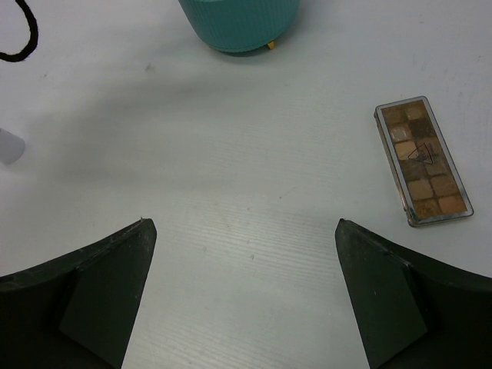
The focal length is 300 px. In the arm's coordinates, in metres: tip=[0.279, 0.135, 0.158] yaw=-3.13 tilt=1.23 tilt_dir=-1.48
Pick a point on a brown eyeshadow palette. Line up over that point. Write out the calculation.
Brown eyeshadow palette: at (433, 194)
Going straight down, the gripper lands at: (284, 261)
Error right in the picture ≈ 0.141 m
Error up in the picture ≈ 0.055 m
Picture right, in the arm's axes = (cos(yaw), sin(yaw)) = (cos(-3.13), sin(-3.13)) = (-1.000, -0.012)
Picture up, in the arm's axes = (-sin(yaw), cos(yaw)) = (0.012, -1.000)
Move = error right × picture right + error up × picture up = 0.141 × (-1.000, -0.012) + 0.055 × (0.012, -1.000) = (-0.140, -0.057) m
Goal = tip + move = (0.279, 0.135) + (-0.140, -0.057) = (0.139, 0.078) m
Length of the move = √((-0.140)² + (-0.057)²) = 0.151 m
Lined up to begin with (within 0.02 m)? 0.151 ≥ 0.02, so no
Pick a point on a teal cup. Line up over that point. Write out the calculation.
Teal cup: at (233, 26)
Going straight down, the gripper lands at: (284, 261)
Error right in the picture ≈ -0.038 m
Error up in the picture ≈ 0.252 m
Picture right, in the arm's axes = (cos(yaw), sin(yaw)) = (cos(-3.13), sin(-3.13)) = (-1.000, -0.012)
Picture up, in the arm's axes = (-sin(yaw), cos(yaw)) = (0.012, -1.000)
Move = error right × picture right + error up × picture up = -0.038 × (-1.000, -0.012) + 0.252 × (0.012, -1.000) = (0.041, -0.252) m
Goal = tip + move = (0.279, 0.135) + (0.041, -0.252) = (0.320, -0.117) m
Length of the move = √(0.041² + (-0.252)²) = 0.255 m
Lined up to begin with (within 0.02 m)? 0.255 ≥ 0.02, so no
